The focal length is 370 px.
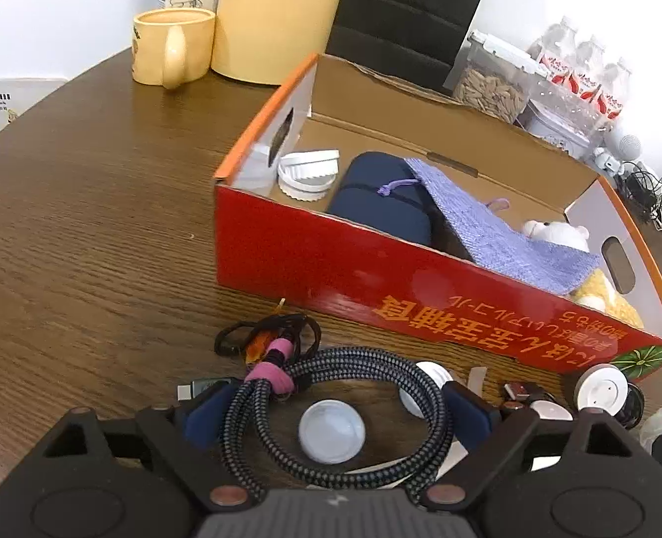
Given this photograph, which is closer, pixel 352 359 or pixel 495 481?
pixel 495 481

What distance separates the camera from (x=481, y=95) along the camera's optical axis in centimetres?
44.7

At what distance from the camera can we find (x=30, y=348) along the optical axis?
0.476 feet

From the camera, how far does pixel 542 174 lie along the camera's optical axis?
338 millimetres

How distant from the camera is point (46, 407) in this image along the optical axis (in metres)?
0.13

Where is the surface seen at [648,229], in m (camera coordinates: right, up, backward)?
(0.564, 0.084, -0.479)

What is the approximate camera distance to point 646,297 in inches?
8.86

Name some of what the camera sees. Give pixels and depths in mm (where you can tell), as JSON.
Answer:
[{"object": "coiled braided cable", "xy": [366, 411]}, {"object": "red cardboard box", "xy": [391, 282], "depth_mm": 169}, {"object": "navy pouch", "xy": [381, 202], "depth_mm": 232}, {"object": "yellow mug", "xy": [173, 46], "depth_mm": 285}, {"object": "round cap", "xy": [331, 431], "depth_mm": 152}, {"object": "purple cloth", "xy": [500, 237]}]

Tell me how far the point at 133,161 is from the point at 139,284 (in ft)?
0.41

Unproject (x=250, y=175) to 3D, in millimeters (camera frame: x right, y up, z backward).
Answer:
(-42, 49, -186)

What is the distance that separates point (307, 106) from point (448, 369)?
0.26 m

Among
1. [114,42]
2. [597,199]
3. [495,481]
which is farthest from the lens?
[114,42]

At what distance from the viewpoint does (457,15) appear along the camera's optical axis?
15.15 inches

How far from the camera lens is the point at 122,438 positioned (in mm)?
78

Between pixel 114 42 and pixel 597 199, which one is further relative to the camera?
pixel 114 42

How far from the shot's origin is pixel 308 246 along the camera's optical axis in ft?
0.52

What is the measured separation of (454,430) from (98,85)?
467 mm

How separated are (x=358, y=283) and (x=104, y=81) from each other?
400mm
